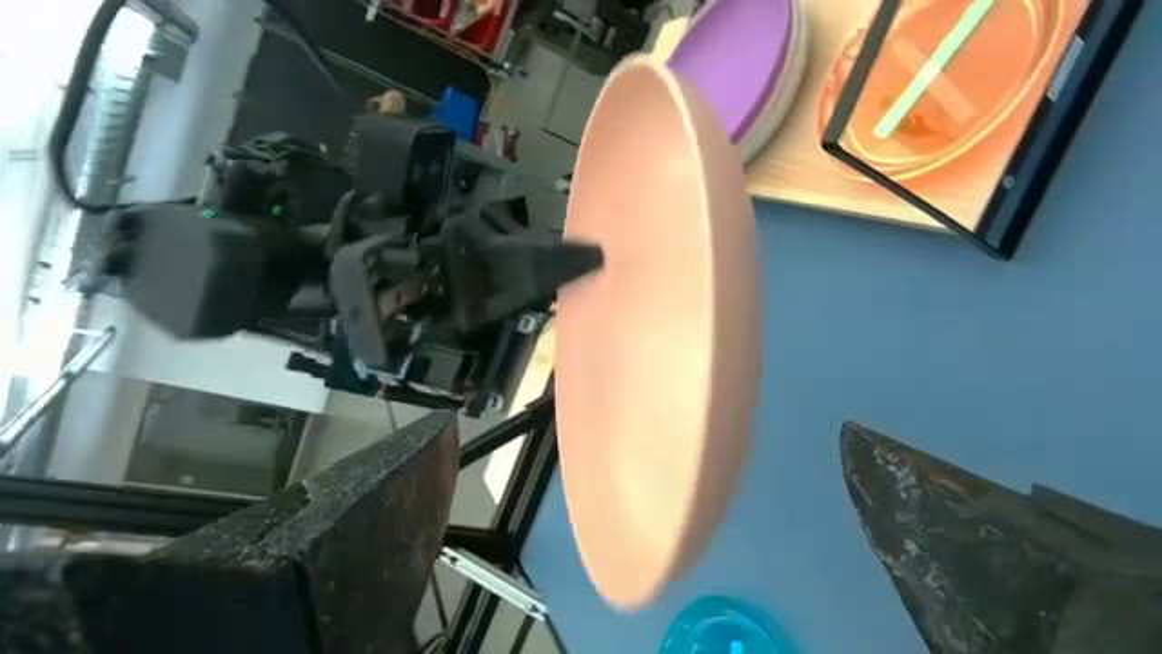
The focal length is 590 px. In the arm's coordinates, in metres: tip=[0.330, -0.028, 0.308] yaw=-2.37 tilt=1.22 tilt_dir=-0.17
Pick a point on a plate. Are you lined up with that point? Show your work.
Plate: at (672, 311)
Going straight down, the gripper lands: right of the picture
Gap right in the picture ≈ -0.080 m
Gap up in the picture ≈ 0.092 m
Picture right, in the arm's axes = (cos(yaw), sin(yaw)) = (cos(-2.37), sin(-2.37)) = (-0.717, -0.697)
Picture up, in the arm's axes = (-sin(yaw), cos(yaw)) = (0.697, -0.717)
Move = gap right * picture right + gap up * picture up = -0.080 * (-0.717, -0.697) + 0.092 * (0.697, -0.717) = (0.121, -0.010) m
Goal = tip + move = (0.330, -0.028) + (0.121, -0.010) = (0.451, -0.038) m
Length of the move = sqrt(0.121^2 + (-0.010)^2) = 0.121 m
Lined up (within 0.02 m)? 0.121 >= 0.02, so no
